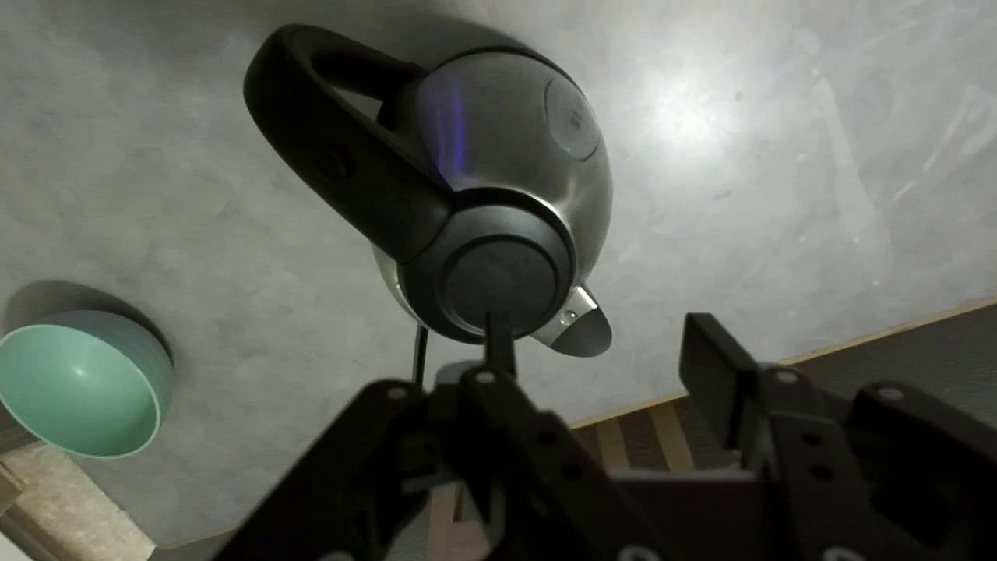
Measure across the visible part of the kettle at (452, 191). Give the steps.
Physical span ≈ 14.7 cm
Edges: (300, 176), (611, 208)
Span in pixels = √((611 - 300)² + (208 - 176)²) = 313 px
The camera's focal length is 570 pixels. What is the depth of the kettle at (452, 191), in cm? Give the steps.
Depth = focal length × physical span / span in pixels = 570 × 14.7 / 313 = 26.8 cm
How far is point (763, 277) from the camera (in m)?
0.491
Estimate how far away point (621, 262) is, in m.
0.493
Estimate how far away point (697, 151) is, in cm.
44.6
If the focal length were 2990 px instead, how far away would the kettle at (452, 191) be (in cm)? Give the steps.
Depth = focal length × physical span / span in pixels = 2990 × 14.7 / 313 = 140.4 cm
